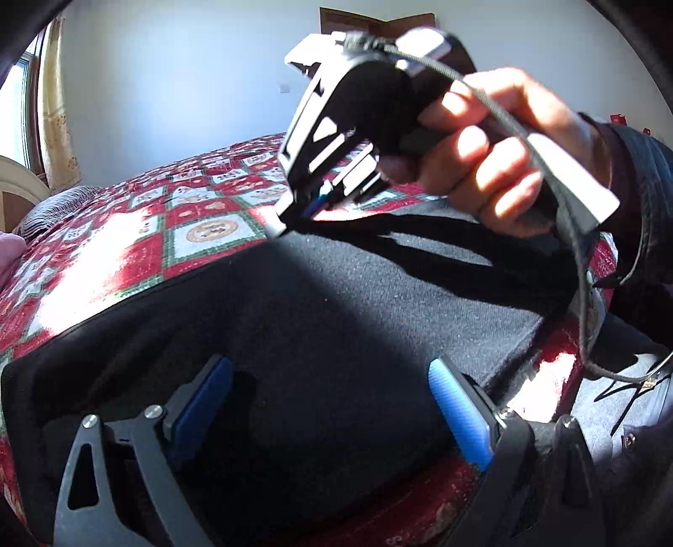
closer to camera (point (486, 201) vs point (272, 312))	Point (486, 201).
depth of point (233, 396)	9.5cm.
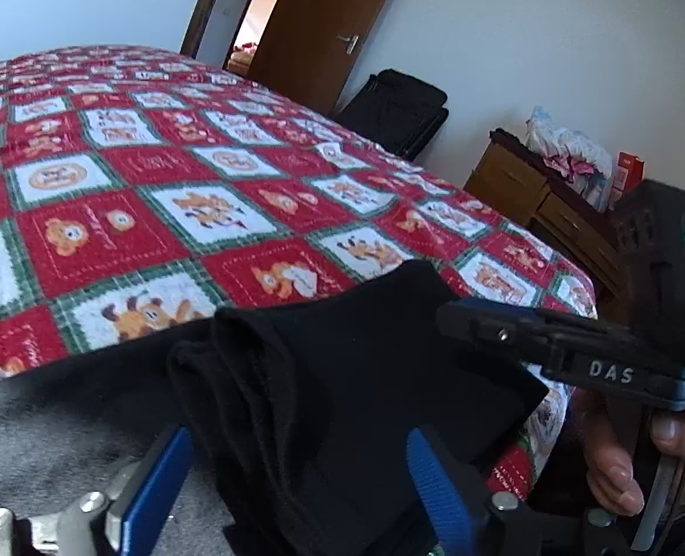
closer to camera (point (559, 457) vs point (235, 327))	Point (235, 327).
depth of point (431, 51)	191.9cm.
